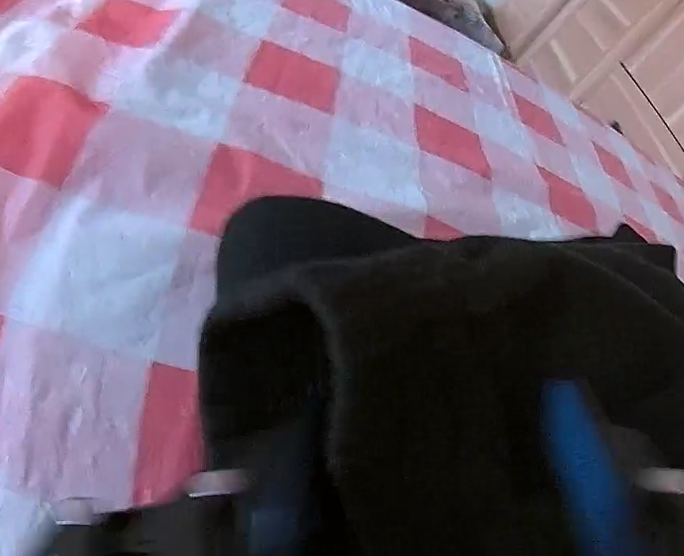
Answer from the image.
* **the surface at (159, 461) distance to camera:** 14.0 centimeters.
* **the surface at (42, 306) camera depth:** 14.7 centimeters.
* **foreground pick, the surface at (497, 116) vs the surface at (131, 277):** The surface at (131, 277).
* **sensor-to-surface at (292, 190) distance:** 22.6 centimeters.
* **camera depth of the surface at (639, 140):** 85.2 centimeters.
